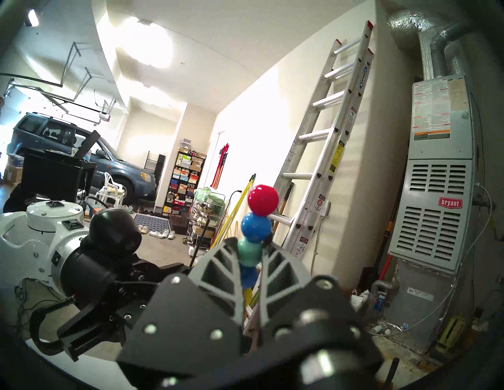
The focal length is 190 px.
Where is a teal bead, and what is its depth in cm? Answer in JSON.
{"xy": [249, 251], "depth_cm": 9.9}
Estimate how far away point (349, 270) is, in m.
1.212
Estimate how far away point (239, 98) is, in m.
3.881
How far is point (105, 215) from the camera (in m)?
0.146
